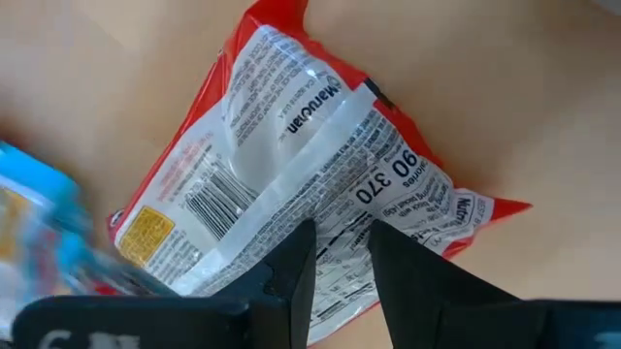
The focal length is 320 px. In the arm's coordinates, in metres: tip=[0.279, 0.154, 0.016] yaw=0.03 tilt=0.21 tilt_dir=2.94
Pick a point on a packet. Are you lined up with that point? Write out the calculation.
Packet: pixel (296, 148)
Going straight down, the gripper lands at: (342, 232)
Error right in the picture ≈ -0.016 m
Error up in the picture ≈ 0.029 m
Picture right, in the arm's axes = (cos(yaw), sin(yaw)) = (cos(0.03), sin(0.03)) = (1.000, 0.030)
Picture up, in the arm's axes = (-sin(yaw), cos(yaw)) = (-0.030, 1.000)
Move = error right * picture right + error up * picture up = -0.016 * (1.000, 0.030) + 0.029 * (-0.030, 1.000) = (-0.017, 0.029) m
New position = tip + move = (0.279, 0.154) + (-0.017, 0.029) = (0.262, 0.183) m
Length of the move = sqrt((-0.017)^2 + 0.029^2) = 0.034 m
Lined up (within 0.02 m)? 0.034 >= 0.02, so no
